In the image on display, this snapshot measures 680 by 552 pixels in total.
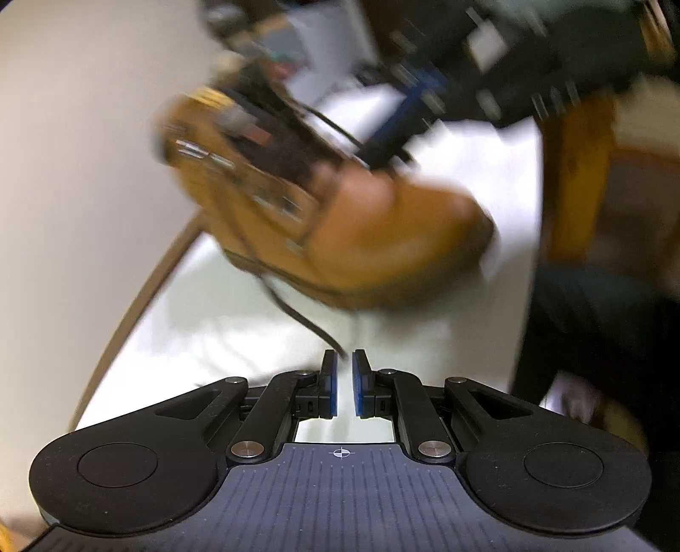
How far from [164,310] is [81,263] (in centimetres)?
151.2

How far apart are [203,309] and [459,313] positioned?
264mm

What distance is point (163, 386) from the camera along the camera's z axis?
0.285m

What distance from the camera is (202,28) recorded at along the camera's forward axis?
1.641 metres

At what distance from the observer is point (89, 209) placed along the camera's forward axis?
131.2 centimetres

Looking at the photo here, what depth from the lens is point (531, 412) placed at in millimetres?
68

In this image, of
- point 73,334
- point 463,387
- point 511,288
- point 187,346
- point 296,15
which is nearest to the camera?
point 463,387

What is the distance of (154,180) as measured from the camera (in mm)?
1668

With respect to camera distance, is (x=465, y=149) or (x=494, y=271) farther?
(x=465, y=149)

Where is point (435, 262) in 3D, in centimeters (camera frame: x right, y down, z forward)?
(6.8, -1.2, 21.4)

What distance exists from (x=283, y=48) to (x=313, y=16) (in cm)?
45.8

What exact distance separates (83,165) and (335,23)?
102.07 inches

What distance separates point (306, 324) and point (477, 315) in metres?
0.151

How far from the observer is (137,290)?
5.456 ft

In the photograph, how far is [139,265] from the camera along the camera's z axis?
1.664 m

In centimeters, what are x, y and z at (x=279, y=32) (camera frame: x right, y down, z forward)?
(-48.0, -207.6, 203.4)

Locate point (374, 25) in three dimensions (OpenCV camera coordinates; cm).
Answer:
(43.7, -298.2, 282.8)

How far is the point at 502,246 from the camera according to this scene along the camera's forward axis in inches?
10.26

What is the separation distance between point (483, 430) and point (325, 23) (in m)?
3.266

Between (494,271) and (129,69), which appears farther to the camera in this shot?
(129,69)

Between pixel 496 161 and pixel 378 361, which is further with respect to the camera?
pixel 496 161

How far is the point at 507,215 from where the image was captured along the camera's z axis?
0.281 meters

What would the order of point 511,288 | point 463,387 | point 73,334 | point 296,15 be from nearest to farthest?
point 463,387, point 511,288, point 73,334, point 296,15
